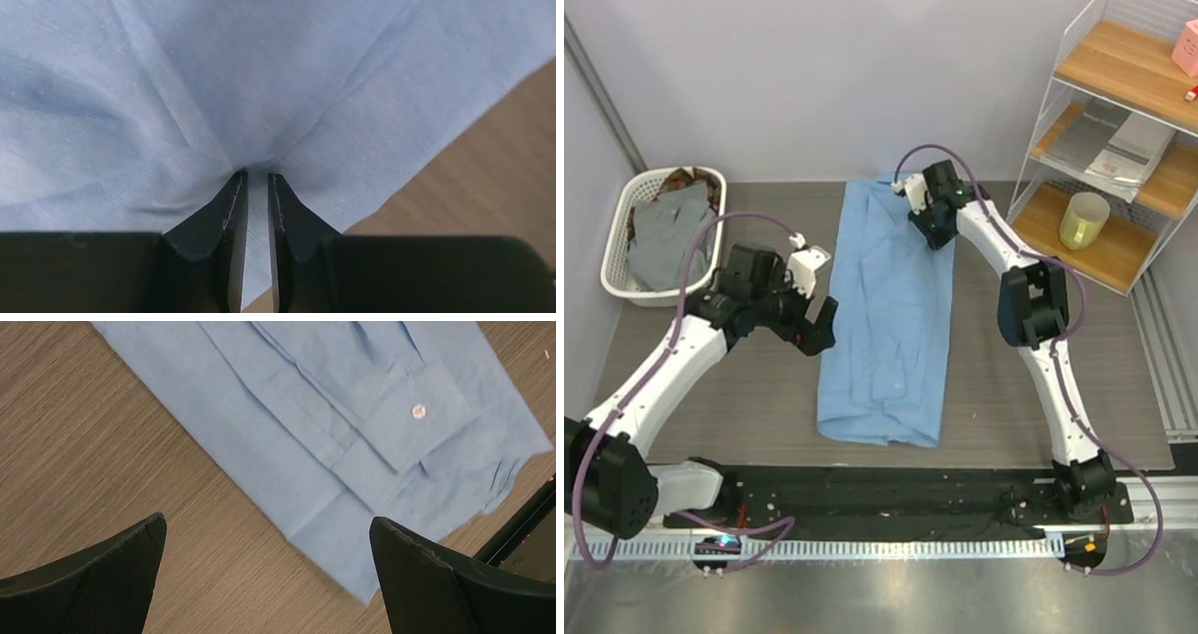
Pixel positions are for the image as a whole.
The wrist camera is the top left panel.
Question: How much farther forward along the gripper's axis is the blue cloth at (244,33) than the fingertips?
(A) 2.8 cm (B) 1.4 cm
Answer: (A)

